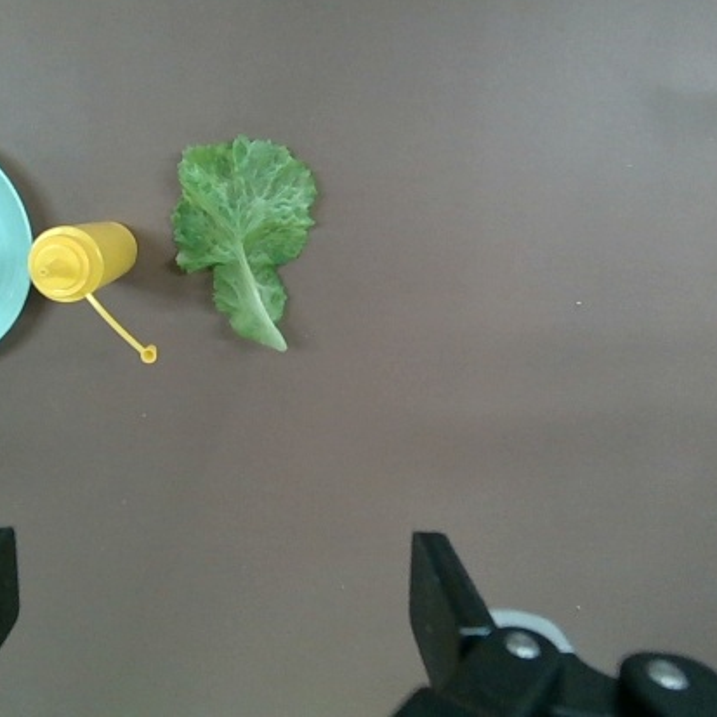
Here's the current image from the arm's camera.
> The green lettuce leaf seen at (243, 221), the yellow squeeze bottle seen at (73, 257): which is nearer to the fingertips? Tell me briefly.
The nearer one: the yellow squeeze bottle.
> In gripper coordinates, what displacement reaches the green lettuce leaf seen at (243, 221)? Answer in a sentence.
Using the gripper's own axes, the move from the fingertips to the green lettuce leaf seen at (243, 221) is 0.1 inches to the left, 3.2 inches up and 15.0 inches forward.
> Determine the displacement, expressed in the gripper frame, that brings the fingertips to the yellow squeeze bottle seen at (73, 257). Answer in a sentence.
You'd move 4.0 inches to the left, 2.3 inches up and 9.9 inches forward.
